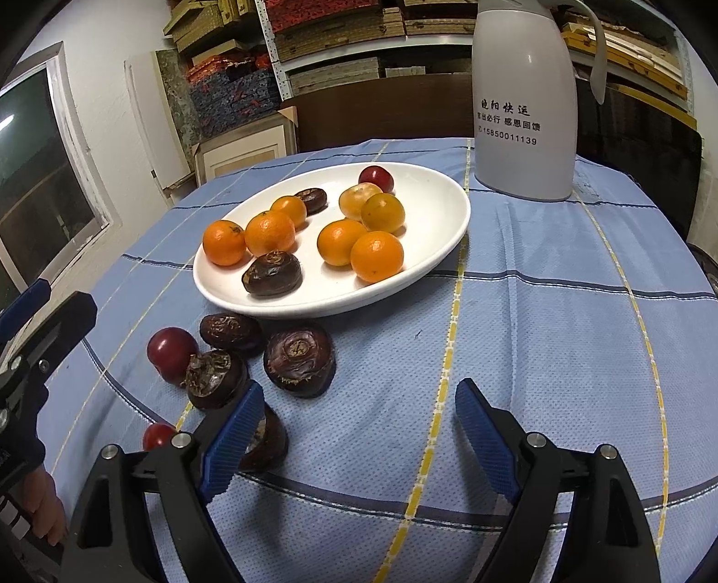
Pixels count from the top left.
Not the pixel distance, the real one: how far is the surface at (x=308, y=111) from the surface at (x=243, y=183)? No need to be exact.

It comes to 726 mm.

Give the depth of the surface at (x=308, y=111) relative to the camera. No need to be exact.

999 mm.

i need the depth for the surface at (x=212, y=331)
No need to be exact.

159 mm or so.

Is the surface at (x=496, y=124) located more distant from the camera compared to the surface at (x=167, y=176)?

No

Q: distance between the surface at (x=212, y=331) and the surface at (x=144, y=340)? No need to be exact.

Around 140 mm, point to point.

Estimate how far from the lens the surface at (x=384, y=144) is. No need to be exact.

Around 504 mm.

Is the surface at (x=144, y=340) less than 400 mm from the camera?

Yes

